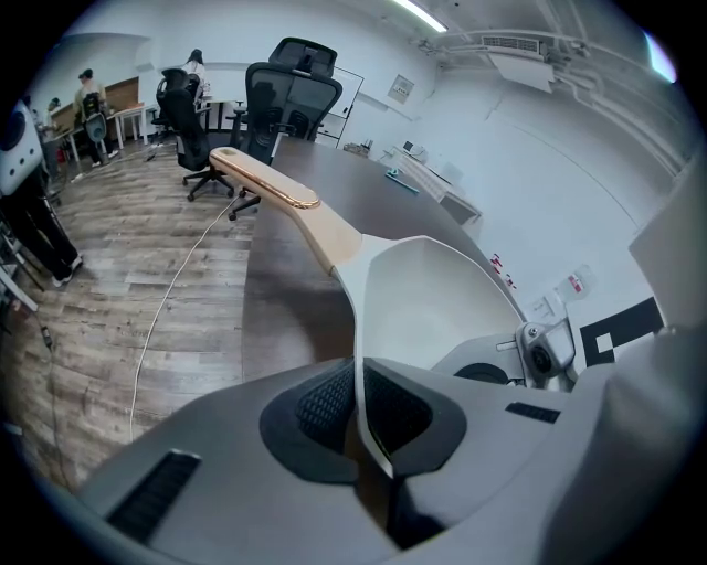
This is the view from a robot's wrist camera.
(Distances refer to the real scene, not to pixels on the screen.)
The vector from point (335, 415) to point (471, 220) has a length of 304.3 cm.
The distance between the lens and point (335, 415) is 7.7 cm.
Seen from the camera, point (471, 220) lies at a depth of 226.2 cm.
From the lens, point (349, 242) is about 14.2 cm away.
As the crow flies, point (337, 242) to point (349, 242) is 1.1 cm.
Measured from the camera, point (209, 255) is 93.6 cm away.
Seen from the camera, of point (337, 242) and point (340, 177) the further one is point (340, 177).
